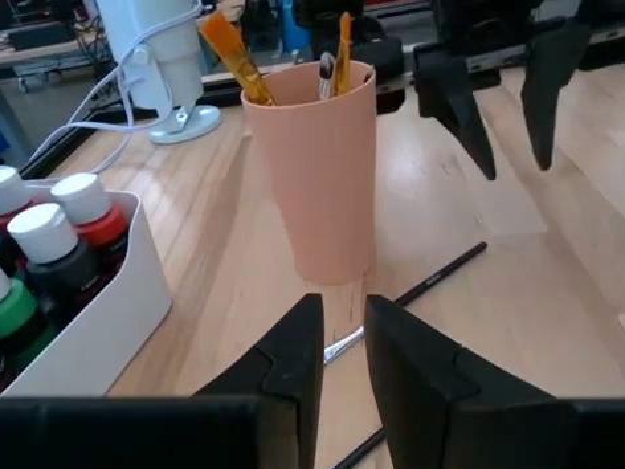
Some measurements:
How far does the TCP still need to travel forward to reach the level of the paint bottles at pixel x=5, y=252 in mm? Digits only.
161
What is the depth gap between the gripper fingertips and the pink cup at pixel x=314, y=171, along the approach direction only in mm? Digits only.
140
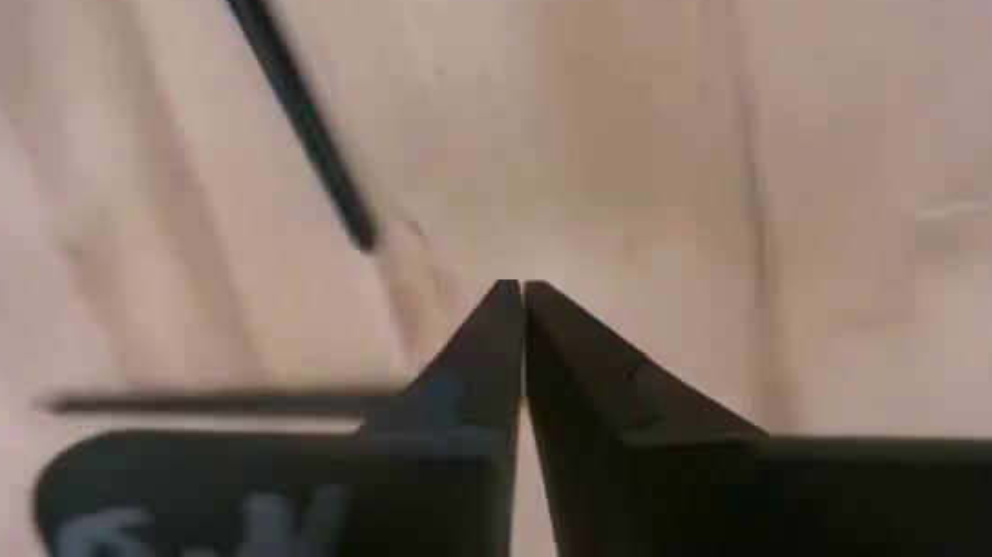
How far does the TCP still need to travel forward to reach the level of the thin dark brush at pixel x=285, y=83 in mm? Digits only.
47
